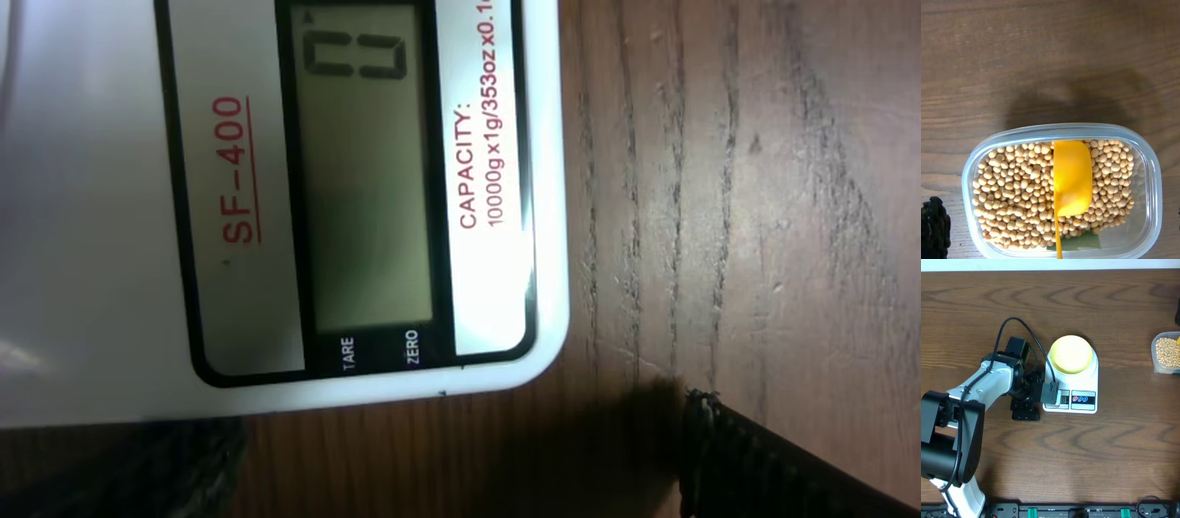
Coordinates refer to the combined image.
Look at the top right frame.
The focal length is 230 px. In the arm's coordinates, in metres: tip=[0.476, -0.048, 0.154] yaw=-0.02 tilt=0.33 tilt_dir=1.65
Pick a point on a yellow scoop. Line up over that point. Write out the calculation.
Yellow scoop: at (1072, 176)
Where the gripper would land: (1060, 158)
Gap right in the image ~ 0.010 m
Gap up in the image ~ -0.016 m
Image right, in the arm's axes = (cos(yaw), sin(yaw)) = (cos(-0.02), sin(-0.02)) = (1.000, -0.020)
Image up, in the arm's axes = (-sin(yaw), cos(yaw)) = (0.020, 1.000)
Move = gap right * image right + gap up * image up = 0.010 * (1.000, -0.020) + (-0.016) * (0.020, 1.000) = (0.010, -0.016) m
New position = tip + move = (0.476, -0.048) + (0.010, -0.016) = (0.486, -0.064) m
Length of the move = sqrt(0.010**2 + (-0.016)**2) = 0.019 m
Lined up before moving (within 0.02 m)? 0.019 < 0.02, so yes
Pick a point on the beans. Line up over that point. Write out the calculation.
Beans: at (1014, 188)
Where the gripper would land: (1060, 158)
Gap right in the image ~ -0.039 m
Gap up in the image ~ -0.027 m
Image right, in the arm's axes = (cos(yaw), sin(yaw)) = (cos(-0.02), sin(-0.02)) = (1.000, -0.020)
Image up, in the arm's axes = (-sin(yaw), cos(yaw)) = (0.020, 1.000)
Move = gap right * image right + gap up * image up = -0.039 * (1.000, -0.020) + (-0.027) * (0.020, 1.000) = (-0.040, -0.026) m
New position = tip + move = (0.476, -0.048) + (-0.040, -0.026) = (0.436, -0.074) m
Length of the move = sqrt((-0.040)**2 + (-0.026)**2) = 0.048 m
Lined up before moving (within 0.02 m)? 0.048 >= 0.02, so no
